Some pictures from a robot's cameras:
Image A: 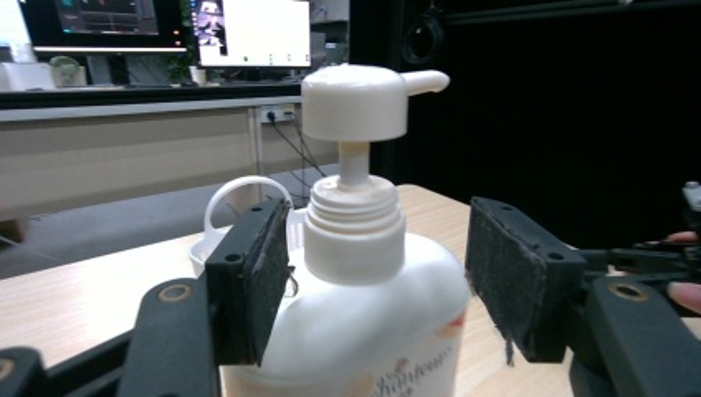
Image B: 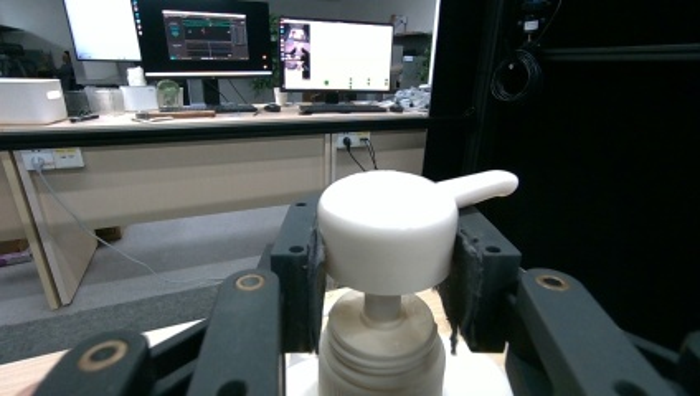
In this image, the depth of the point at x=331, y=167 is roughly 1.75 meters.
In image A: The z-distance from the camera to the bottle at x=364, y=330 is 0.11 meters.
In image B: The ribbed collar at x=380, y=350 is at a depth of 0.08 meters.
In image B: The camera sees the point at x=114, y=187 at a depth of 1.41 meters.
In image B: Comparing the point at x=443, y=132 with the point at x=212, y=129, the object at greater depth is the point at x=443, y=132.
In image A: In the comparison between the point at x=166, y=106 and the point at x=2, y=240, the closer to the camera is the point at x=166, y=106.
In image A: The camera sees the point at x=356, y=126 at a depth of 0.10 meters.
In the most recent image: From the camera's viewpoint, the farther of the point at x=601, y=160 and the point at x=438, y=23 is the point at x=438, y=23.
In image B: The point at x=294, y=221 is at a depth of 0.09 meters.
